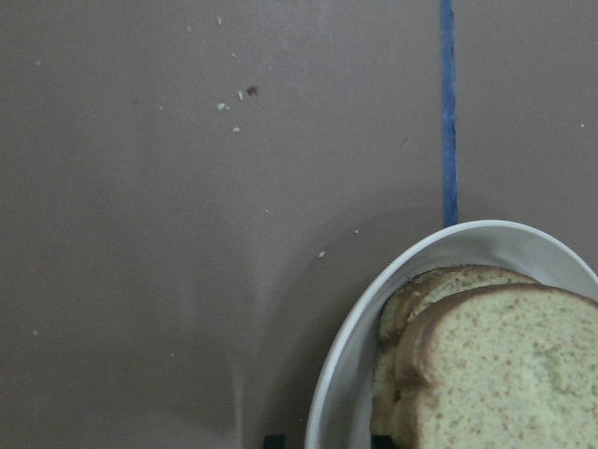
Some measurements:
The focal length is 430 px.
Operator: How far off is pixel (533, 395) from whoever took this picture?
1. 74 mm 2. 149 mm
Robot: 2
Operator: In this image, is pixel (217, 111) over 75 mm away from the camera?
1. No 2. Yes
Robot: 2
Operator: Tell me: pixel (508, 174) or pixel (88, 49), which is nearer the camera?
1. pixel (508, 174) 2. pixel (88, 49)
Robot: 2
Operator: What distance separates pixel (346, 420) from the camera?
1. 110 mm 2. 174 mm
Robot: 2
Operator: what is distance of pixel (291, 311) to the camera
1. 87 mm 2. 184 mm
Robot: 2
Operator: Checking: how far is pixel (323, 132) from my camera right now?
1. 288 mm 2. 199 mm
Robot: 2
